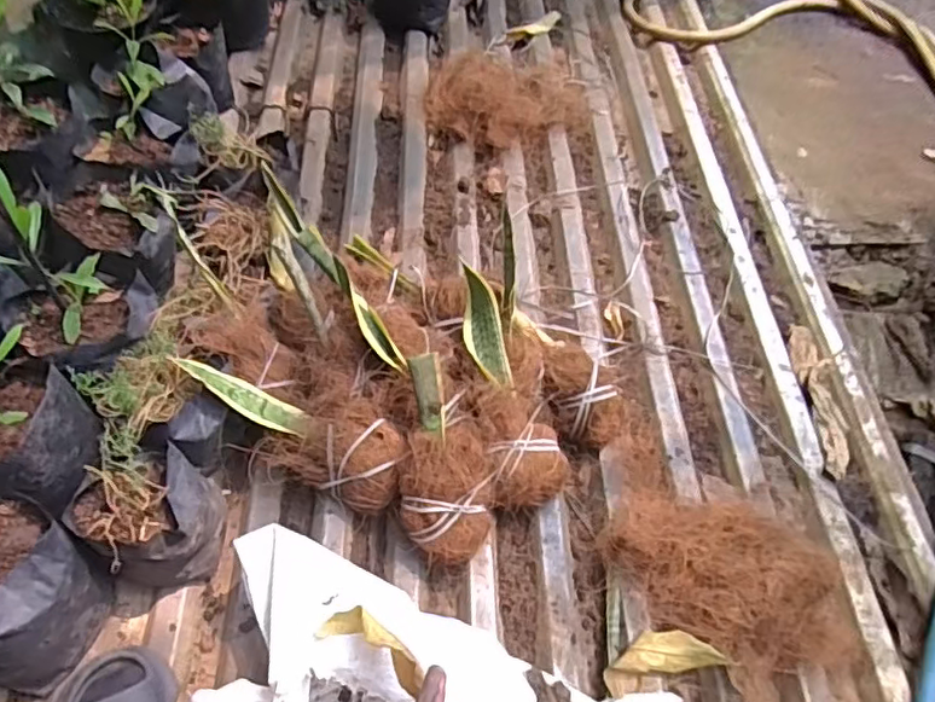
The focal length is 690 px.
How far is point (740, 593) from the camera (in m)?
0.718
